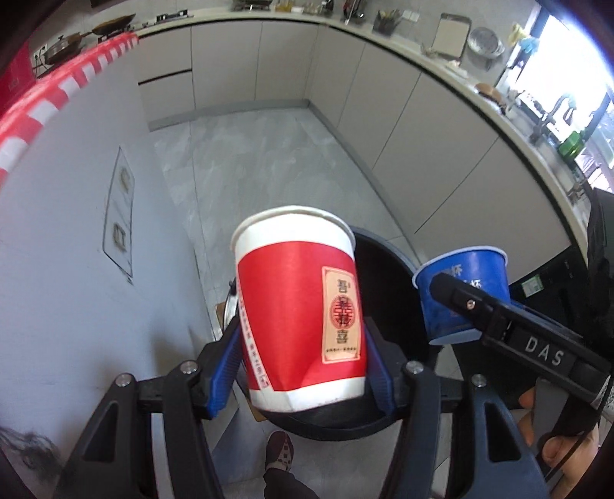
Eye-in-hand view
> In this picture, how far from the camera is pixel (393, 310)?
12.3 in.
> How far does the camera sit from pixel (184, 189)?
42.7 in.
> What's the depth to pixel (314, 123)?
60.2 in.
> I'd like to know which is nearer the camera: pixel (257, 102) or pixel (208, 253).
Pixel (208, 253).
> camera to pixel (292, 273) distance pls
3.7 in.
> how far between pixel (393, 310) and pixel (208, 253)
33.1 in.
